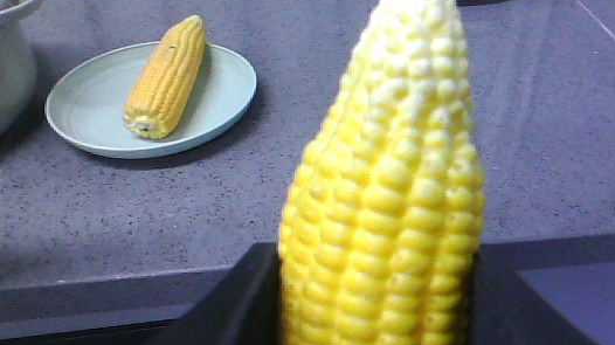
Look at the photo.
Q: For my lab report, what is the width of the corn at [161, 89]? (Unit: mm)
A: around 51 millimeters
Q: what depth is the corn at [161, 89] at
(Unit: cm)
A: around 56 centimeters
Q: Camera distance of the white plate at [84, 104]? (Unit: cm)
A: around 59 centimeters
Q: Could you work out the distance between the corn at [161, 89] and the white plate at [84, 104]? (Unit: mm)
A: around 98 millimeters
